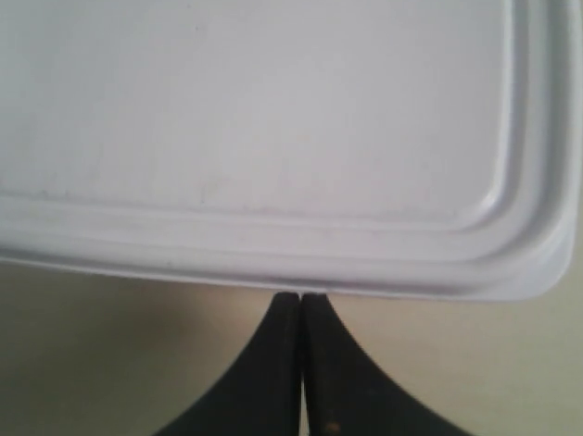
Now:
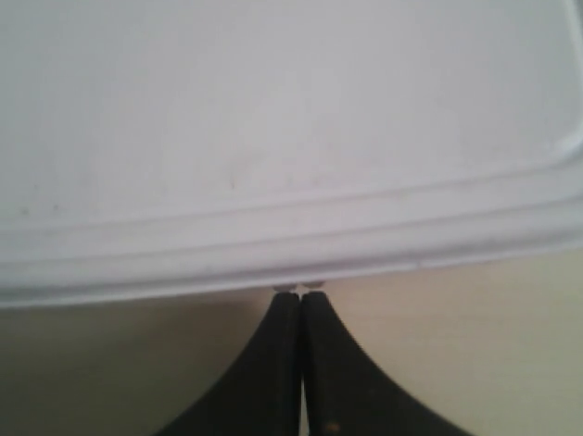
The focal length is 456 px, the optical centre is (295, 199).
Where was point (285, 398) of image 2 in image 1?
on the gripper
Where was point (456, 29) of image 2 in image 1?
out of view
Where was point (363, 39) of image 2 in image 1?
out of view
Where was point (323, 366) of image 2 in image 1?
on the gripper
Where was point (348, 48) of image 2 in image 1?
out of view
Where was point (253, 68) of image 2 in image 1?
out of view
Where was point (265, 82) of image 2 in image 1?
out of view
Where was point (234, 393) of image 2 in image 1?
on the gripper
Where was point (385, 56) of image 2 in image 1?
out of view
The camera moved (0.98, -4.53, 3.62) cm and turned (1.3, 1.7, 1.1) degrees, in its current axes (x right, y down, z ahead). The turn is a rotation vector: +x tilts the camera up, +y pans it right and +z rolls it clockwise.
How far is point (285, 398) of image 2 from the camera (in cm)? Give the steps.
Match in image 1: it moves with the camera, so can't triangulate
Estimated depth ≈ 7.1 cm
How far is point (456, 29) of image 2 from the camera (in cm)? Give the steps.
Match in image 1: out of view, so can't triangulate
Estimated depth ≈ 16.1 cm
